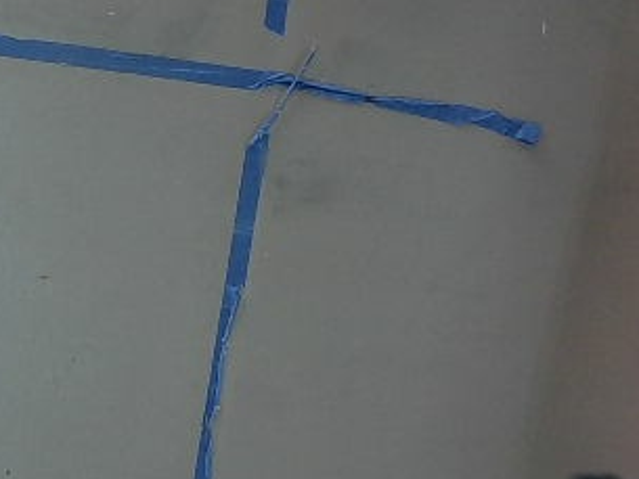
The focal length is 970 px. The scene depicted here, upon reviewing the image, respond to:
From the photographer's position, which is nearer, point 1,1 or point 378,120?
point 1,1

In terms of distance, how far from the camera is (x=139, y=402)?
18.96 inches

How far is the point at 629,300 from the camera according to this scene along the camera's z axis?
510 millimetres

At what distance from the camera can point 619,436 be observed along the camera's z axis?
52.5cm

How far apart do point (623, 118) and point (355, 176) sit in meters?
0.133

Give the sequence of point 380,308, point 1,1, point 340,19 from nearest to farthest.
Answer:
point 1,1
point 340,19
point 380,308

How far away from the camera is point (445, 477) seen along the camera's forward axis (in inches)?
20.28

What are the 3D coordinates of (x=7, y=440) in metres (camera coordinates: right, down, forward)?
(-0.154, 0.100, 0.475)

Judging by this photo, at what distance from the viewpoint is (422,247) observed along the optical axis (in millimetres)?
488

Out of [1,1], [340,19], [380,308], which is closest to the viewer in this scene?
[1,1]

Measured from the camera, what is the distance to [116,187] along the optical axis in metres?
0.457

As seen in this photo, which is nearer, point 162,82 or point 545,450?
point 162,82

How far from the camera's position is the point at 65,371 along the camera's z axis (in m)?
0.472

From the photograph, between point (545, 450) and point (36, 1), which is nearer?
point (36, 1)

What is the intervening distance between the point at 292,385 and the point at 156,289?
3.28 inches

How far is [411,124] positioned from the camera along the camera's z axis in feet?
1.555

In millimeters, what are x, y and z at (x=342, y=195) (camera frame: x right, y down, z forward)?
(11, -21, 476)

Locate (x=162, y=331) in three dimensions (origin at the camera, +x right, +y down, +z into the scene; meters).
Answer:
(-0.077, 0.045, 0.476)

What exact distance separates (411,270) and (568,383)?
3.93 inches

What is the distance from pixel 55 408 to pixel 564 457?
0.257 m

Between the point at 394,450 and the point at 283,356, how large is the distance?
7.5 cm

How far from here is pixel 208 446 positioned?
1.614 feet

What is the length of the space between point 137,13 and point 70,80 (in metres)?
0.045
